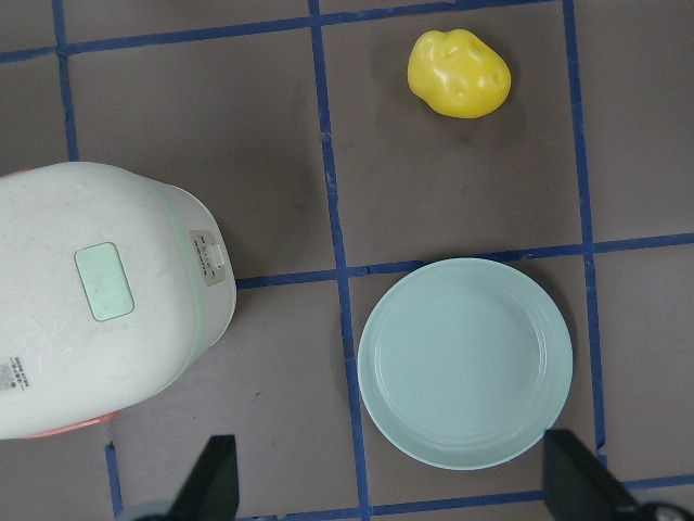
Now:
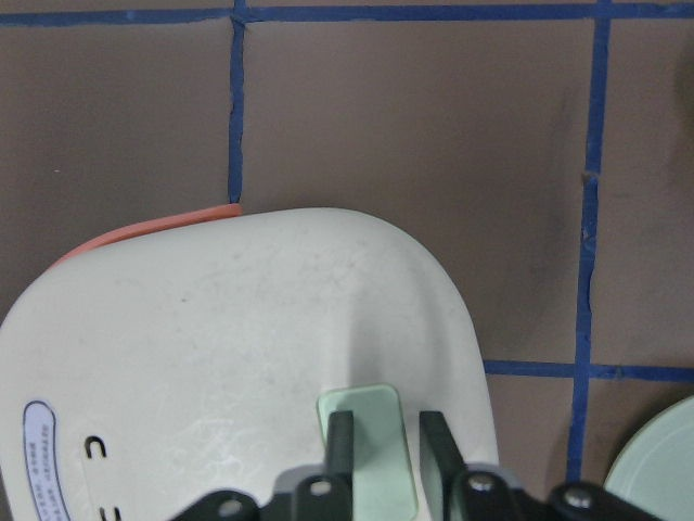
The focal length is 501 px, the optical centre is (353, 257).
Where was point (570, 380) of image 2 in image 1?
[335, 281]
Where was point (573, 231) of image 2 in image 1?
[319, 175]
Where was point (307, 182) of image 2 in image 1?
[128, 164]
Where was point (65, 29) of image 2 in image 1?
out of view
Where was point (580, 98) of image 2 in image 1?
[309, 82]
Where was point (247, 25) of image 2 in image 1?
[69, 57]
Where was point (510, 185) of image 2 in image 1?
[271, 148]
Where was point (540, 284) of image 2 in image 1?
[303, 216]
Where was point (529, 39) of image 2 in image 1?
[268, 45]
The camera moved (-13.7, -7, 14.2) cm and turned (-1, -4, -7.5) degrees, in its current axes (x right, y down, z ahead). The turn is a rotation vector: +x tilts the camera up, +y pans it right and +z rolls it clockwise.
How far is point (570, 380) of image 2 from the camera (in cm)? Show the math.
Match in image 1: (335, 281)
Lens distortion: small
Without the rotation = (335, 281) rotated by (1, 4, 7.5) degrees = (367, 272)
Shift in x = 367 - 570 = -203 px
Pixels from centre = 367 - 353 = 14 px
Depth = (focal length * move right - pixels from centre * move ahead) / shift = (501 * (-13.7) - 14 * 14.2) / (-203) = (-6863.7 - 198.8) / (-203) = -7062.5 / (-203) = 34.8 cm
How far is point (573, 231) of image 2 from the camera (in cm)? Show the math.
Match in image 1: (319, 175)
Lens distortion: small
Without the rotation = (319, 175) rotated by (1, 4, 7.5) degrees = (365, 165)
Shift in x = 365 - 573 = -208 px
Pixels from centre = 365 - 353 = 12 px
Depth = (focal length * move right - pixels from centre * move ahead) / shift = (501 * (-13.7) - 12 * 14.2) / (-208) = (-6863.7 - 170.4) / (-208) = -7034.1 / (-208) = 33.8 cm
